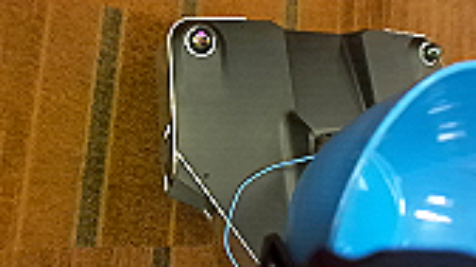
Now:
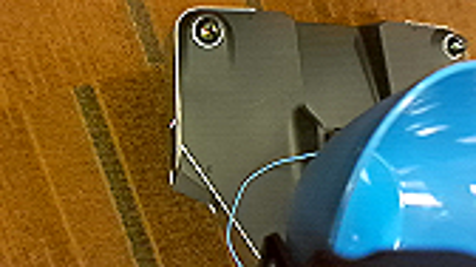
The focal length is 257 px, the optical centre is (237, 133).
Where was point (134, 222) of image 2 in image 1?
[98, 148]
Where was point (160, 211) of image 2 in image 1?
[127, 149]
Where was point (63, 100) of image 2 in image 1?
[90, 11]
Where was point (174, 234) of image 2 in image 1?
[129, 177]
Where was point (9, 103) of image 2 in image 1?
out of view
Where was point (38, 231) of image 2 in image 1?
[4, 113]
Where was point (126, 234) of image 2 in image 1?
[85, 155]
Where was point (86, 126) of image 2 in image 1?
[99, 42]
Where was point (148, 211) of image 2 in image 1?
[116, 144]
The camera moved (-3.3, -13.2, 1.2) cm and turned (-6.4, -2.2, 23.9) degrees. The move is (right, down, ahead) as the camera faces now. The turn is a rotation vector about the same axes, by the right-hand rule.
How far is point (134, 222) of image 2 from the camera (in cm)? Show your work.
In image 1: (98, 148)
Lens distortion: small
Corrected for the turn = (98, 148) rotated by (6.4, 2.2, -23.9) degrees = (123, 171)
Shift in y = 171 - 222 = -51 px
Pixels from centre = 171 - 133 = 38 px
Depth = (focal length * move down - pixels from centre * move ahead) / shift = (257 * (-13.2) - 38 * 1.2) / (-51) = (-3392.4 - 45.6) / (-51) = -3438 / (-51) = 67.4 cm
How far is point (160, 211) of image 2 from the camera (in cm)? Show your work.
In image 1: (127, 149)
Lens distortion: small
Corrected for the turn = (127, 149) rotated by (6.4, 2.2, -23.9) degrees = (149, 161)
Shift in y = 161 - 211 = -50 px
Pixels from centre = 161 - 133 = 28 px
Depth = (focal length * move down - pixels from centre * move ahead) / shift = (257 * (-13.2) - 28 * 1.2) / (-50) = (-3392.4 - 33.6) / (-50) = -3426 / (-50) = 68.5 cm
